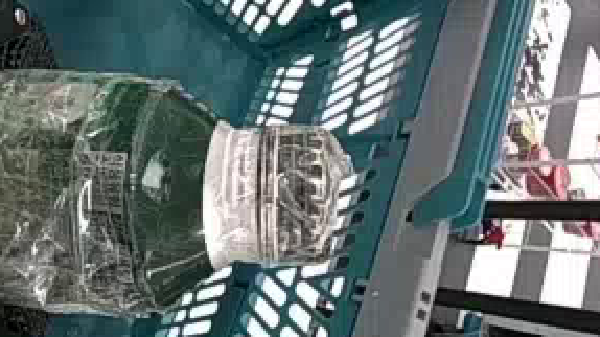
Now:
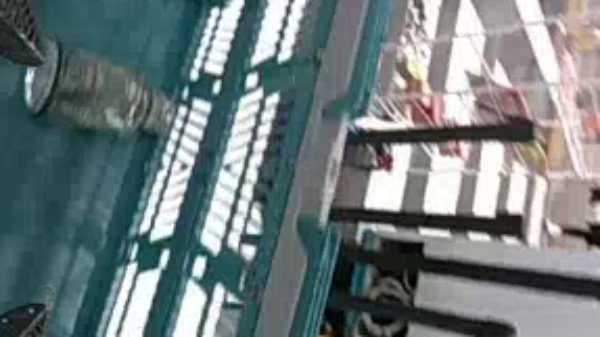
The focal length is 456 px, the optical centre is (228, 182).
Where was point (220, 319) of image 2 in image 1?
out of view
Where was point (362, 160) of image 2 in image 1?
[466, 234]
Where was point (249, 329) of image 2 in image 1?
out of view
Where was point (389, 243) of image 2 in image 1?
[499, 334]
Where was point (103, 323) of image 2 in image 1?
out of view
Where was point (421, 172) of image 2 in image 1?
[538, 250]
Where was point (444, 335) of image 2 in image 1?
out of view
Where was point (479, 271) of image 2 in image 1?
out of view
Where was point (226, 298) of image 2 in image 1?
out of view
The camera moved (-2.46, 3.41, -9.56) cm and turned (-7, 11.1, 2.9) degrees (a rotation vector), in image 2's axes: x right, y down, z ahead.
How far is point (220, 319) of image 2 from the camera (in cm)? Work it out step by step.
In image 1: out of view, so can't triangulate
Depth ≈ 33.9 cm
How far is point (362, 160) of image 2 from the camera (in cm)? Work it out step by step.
In image 1: (466, 234)
Lens distortion: small
Corrected for the turn = (466, 234) rotated by (7, -11.1, -2.9) degrees = (363, 167)
Shift in y = 167 - 160 = 7 px, too small to triangulate
Depth ≈ 232.2 cm
